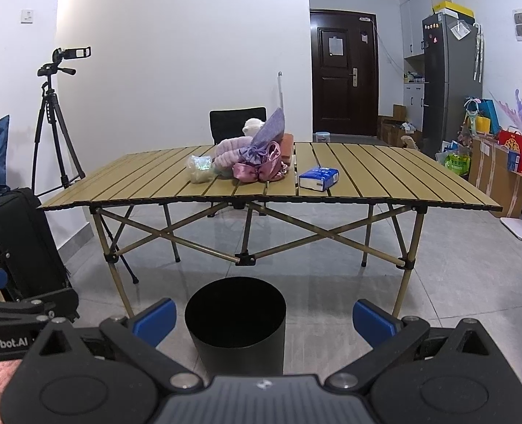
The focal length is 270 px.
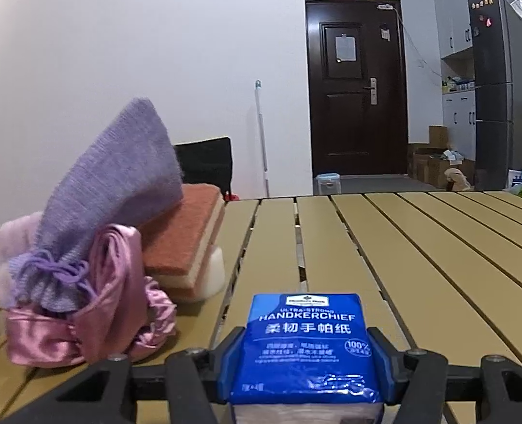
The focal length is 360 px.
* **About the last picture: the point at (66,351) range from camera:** 0.6 feet.
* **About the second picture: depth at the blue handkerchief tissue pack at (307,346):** 0.4 feet.
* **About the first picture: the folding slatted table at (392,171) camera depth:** 2.0 feet.
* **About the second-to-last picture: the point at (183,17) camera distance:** 5.7 feet.
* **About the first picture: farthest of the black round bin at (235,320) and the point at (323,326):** The point at (323,326).
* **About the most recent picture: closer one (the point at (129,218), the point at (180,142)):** The point at (129,218).
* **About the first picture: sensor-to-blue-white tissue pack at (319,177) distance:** 1.6 feet.
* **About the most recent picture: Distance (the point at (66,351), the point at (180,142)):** 5.5 feet.
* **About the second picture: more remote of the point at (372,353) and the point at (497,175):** The point at (497,175).
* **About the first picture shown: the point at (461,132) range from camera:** 6.8 feet.
